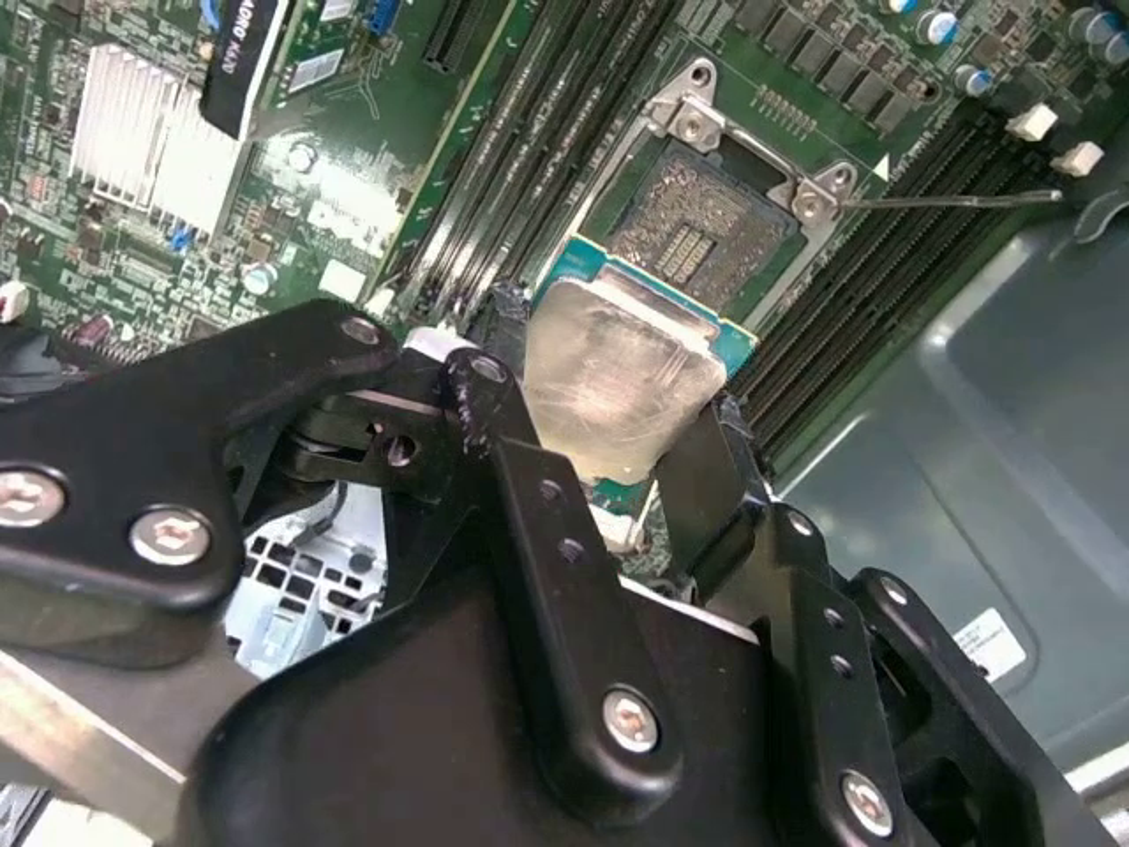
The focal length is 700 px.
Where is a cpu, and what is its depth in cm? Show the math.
Pixel: (609, 378)
Opposite edges: (528, 323), (691, 420)
Size in the image = sqrt((691 - 528)^2 + (420 - 323)^2) = 190 px
Physical size: about 4.1 cm
Depth = focal length * physical size / size in the image = 700 * 4.1 / 190 = 15.1 cm
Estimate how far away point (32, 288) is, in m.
0.242
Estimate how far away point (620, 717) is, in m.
0.062
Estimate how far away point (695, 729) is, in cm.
7.3
